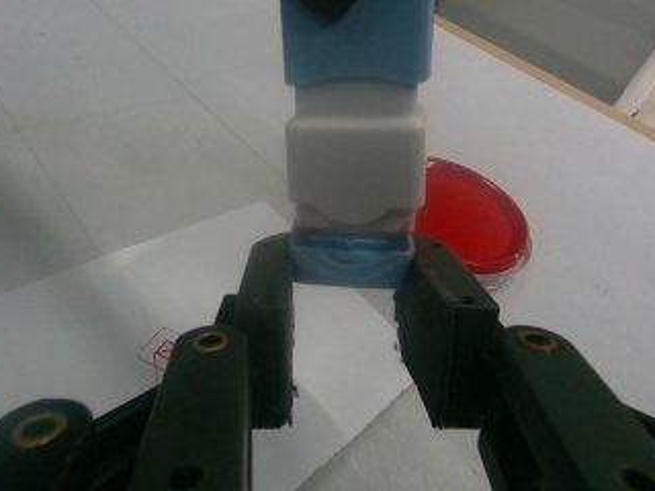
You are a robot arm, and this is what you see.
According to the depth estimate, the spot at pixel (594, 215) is 0.256m from the camera.
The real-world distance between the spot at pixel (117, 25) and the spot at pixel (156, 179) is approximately 0.163m.
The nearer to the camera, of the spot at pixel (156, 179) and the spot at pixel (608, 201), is the spot at pixel (156, 179).
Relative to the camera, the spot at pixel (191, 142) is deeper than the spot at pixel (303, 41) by 0.151m.
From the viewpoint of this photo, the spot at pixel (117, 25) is 0.289m away.
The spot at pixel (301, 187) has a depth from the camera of 0.081m.
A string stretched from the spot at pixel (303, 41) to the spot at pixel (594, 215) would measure 0.243m.
